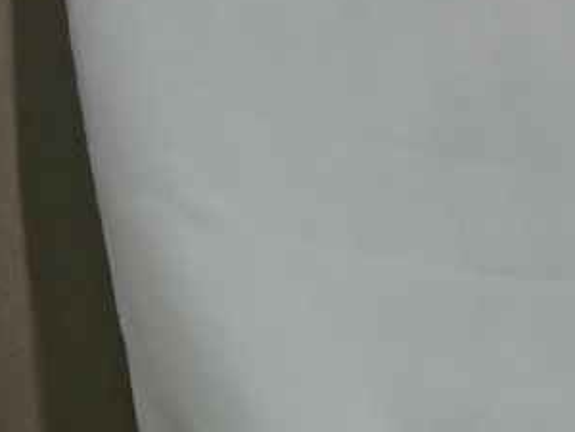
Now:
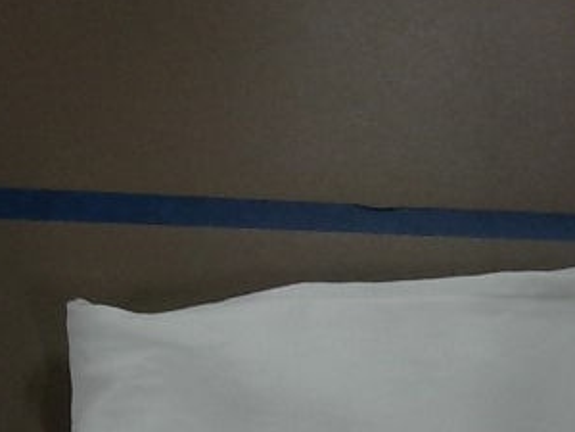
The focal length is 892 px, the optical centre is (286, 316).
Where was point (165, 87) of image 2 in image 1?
out of view
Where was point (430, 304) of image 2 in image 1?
out of view
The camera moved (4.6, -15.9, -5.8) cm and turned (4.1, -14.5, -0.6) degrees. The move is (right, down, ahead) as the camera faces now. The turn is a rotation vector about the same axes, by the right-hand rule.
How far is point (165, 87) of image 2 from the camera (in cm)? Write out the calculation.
Match in image 1: out of view, so can't triangulate
Estimated depth: about 28.7 cm
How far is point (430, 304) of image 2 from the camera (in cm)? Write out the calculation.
Match in image 1: out of view, so can't triangulate
Estimated depth: about 28.5 cm
